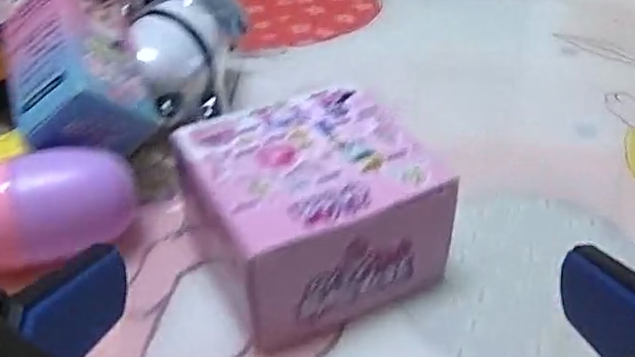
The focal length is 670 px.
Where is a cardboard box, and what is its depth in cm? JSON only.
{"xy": [328, 216], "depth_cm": 18.1}
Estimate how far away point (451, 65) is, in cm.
33.5
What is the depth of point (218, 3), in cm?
29.3
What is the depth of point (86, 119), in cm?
21.8
